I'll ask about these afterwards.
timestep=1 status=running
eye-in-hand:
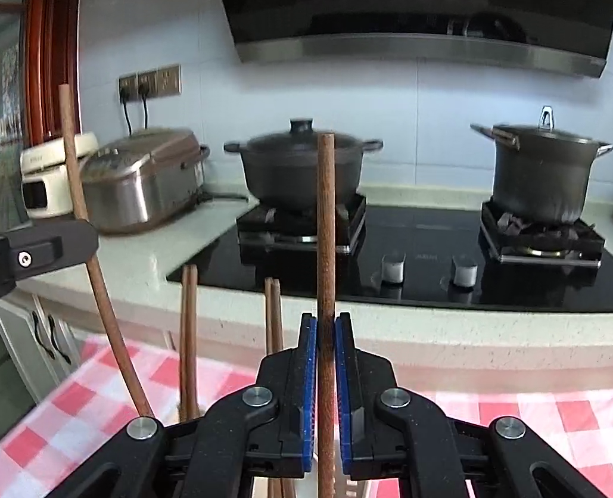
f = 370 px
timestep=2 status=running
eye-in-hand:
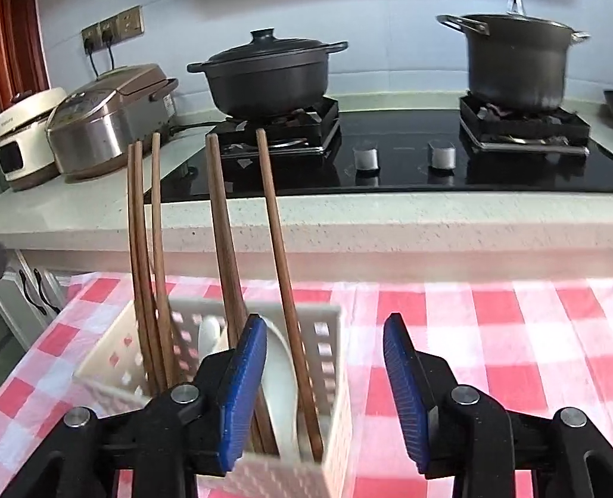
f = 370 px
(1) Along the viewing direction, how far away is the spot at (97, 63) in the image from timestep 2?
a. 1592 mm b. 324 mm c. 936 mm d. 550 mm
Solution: c
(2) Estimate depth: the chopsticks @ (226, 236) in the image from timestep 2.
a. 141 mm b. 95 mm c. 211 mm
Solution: c
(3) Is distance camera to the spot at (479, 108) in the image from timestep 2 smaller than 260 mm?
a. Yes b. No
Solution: b
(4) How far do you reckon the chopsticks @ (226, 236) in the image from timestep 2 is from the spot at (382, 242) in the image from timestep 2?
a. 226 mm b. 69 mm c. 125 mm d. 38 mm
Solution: a
